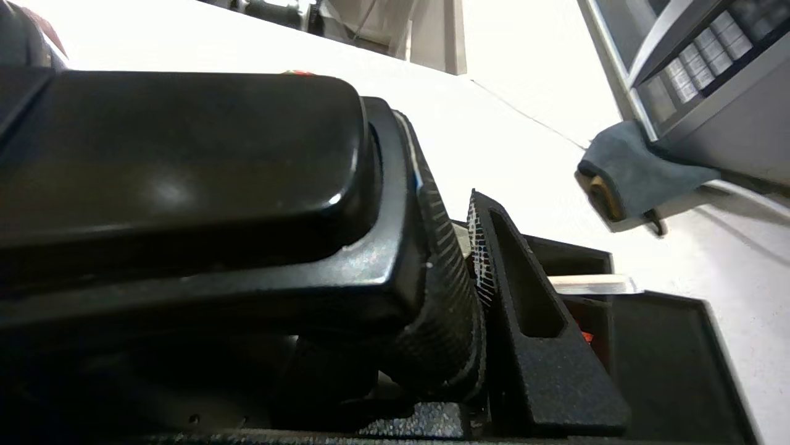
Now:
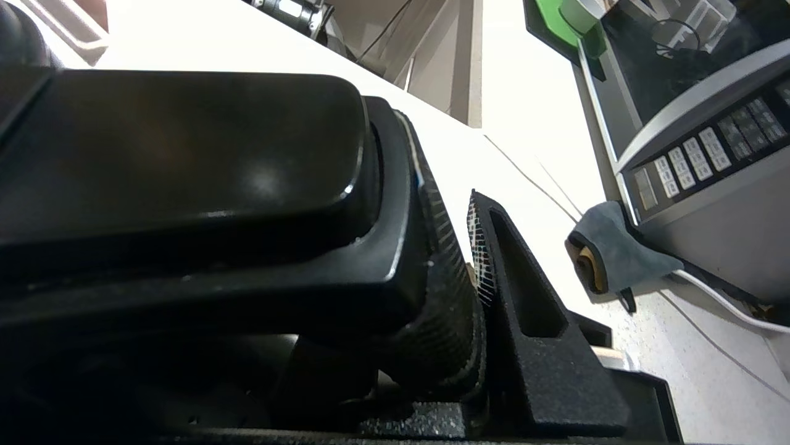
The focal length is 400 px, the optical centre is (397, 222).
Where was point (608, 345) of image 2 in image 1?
[610, 270]
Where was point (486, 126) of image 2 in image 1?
[471, 68]
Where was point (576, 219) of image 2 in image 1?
[585, 146]
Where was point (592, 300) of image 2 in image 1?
[612, 229]
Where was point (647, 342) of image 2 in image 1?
[683, 263]
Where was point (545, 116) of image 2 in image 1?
[542, 45]
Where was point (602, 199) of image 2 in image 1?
[615, 120]
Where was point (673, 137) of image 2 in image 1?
[683, 34]
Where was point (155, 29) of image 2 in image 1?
[121, 48]
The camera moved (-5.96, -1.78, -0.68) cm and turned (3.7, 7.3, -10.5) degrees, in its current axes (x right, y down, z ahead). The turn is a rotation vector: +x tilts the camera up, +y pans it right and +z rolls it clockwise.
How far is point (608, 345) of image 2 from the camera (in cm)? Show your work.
Match in image 1: (610, 270)
Lens distortion: small
Without the rotation = (610, 270) rotated by (-3.7, -7.3, 10.5) degrees = (537, 325)
Shift in x = 537 − 608 = -71 px
Pixels from centre = 537 − 397 = 140 px
Depth = (focal length × move right − pixels from centre × move ahead) / shift = (400 × (-5.96) − 140 × (-0.68)) / (-71) = (-2384 − (-95.2)) / (-71) = -2288.8 / (-71) = 32.2 cm
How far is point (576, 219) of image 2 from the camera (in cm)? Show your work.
Match in image 1: (585, 146)
Lens distortion: small
Without the rotation = (585, 146) rotated by (-3.7, -7.3, 10.5) degrees = (533, 204)
Shift in x = 533 − 576 = -43 px
Pixels from centre = 533 − 397 = 136 px
Depth = (focal length × move right − pixels from centre × move ahead) / shift = (400 × (-5.96) − 136 × (-0.68)) / (-43) = (-2384 − (-92.48)) / (-43) = -2291.52 / (-43) = 53.3 cm
